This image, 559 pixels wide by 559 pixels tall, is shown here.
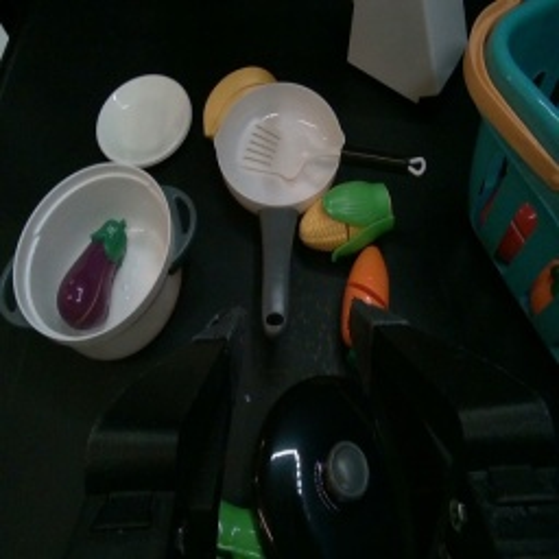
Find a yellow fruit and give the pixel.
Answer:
(236,94)

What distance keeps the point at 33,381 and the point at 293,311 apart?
0.216 m

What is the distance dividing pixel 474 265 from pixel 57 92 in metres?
0.477

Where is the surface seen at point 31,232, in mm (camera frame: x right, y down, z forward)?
(-196, -27, 266)

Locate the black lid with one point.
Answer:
[328, 466]

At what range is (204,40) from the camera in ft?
1.446

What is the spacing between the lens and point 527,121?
21.0 centimetres

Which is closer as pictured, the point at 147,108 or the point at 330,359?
the point at 330,359

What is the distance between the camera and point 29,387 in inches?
10.74

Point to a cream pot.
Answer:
(132, 330)

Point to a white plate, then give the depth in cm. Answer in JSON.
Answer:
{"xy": [143, 116], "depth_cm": 38.0}

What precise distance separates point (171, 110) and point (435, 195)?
0.288 metres

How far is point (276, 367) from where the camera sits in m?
0.272

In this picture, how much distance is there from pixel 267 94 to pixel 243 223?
0.108 metres

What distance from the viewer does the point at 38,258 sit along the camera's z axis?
0.267 m

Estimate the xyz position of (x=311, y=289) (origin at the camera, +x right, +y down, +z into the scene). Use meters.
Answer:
(0.026, 0.008, 0.299)

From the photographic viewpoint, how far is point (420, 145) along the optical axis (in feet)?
1.198

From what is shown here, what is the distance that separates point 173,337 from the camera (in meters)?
0.286

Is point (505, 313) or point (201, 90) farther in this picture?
point (201, 90)

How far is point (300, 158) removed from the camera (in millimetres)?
332

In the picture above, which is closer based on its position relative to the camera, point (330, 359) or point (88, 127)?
point (330, 359)
